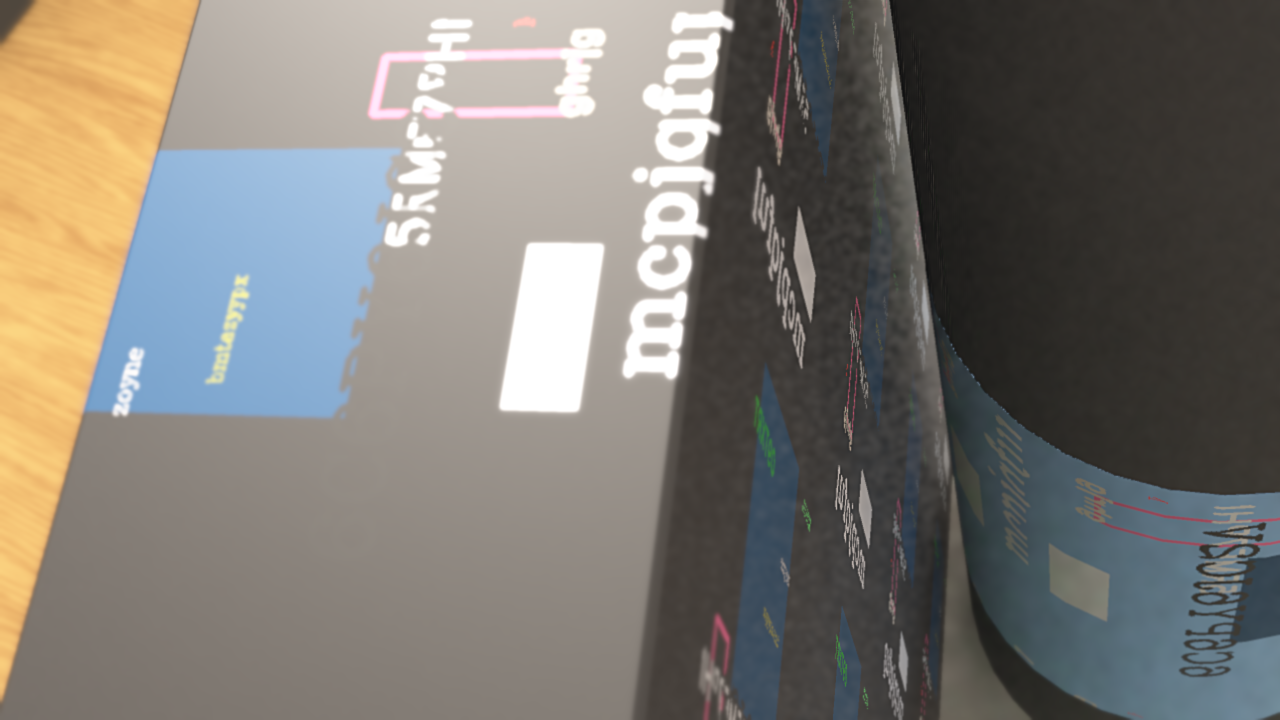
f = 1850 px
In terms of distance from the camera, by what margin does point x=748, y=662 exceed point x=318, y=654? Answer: Point x=748, y=662 sits 0.034 m further back.
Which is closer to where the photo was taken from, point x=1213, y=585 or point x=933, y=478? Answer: Closer: point x=1213, y=585
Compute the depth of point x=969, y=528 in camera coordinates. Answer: Maybe 0.350 m.
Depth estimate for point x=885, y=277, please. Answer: Looks like 0.284 m.
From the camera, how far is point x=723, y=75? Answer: I'd estimate 0.158 m.
